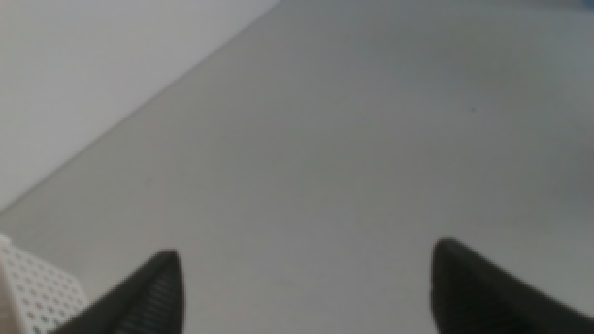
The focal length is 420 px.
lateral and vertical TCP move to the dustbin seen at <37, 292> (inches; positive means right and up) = [-9.8, -7.2]
